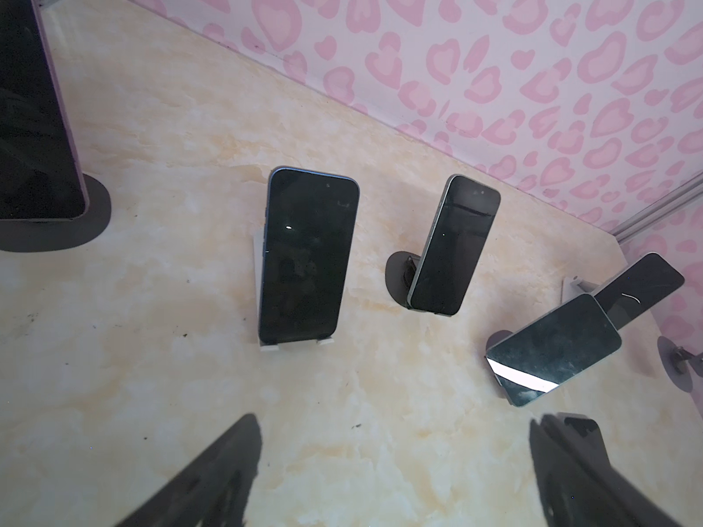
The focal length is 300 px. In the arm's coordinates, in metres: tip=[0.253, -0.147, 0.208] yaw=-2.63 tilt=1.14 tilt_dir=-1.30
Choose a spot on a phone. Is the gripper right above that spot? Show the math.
Phone: pixel (304, 260)
Spot straight below the gripper: (279, 469)
Error right in the image ≈ -0.022 m (measured parallel to the ground, though from here the point appears right of the landing spot)
Error up in the image ≈ 0.133 m
Image right, in the arm's axes = (cos(yaw), sin(yaw)) = (cos(-2.63), sin(-2.63)) = (-0.872, -0.490)
Image up, in the arm's axes = (-sin(yaw), cos(yaw)) = (0.490, -0.872)
Move = error right * image right + error up * image up = -0.022 * (-0.872, -0.490) + 0.133 * (0.490, -0.872) = (0.084, -0.105) m
New position = tip + move = (0.253, -0.147) + (0.084, -0.105) = (0.337, -0.252) m
Distance to move = sqrt(0.084^2 + (-0.105)^2) = 0.134 m
Lined up (within 0.02 m)? 0.134 >= 0.02, so no
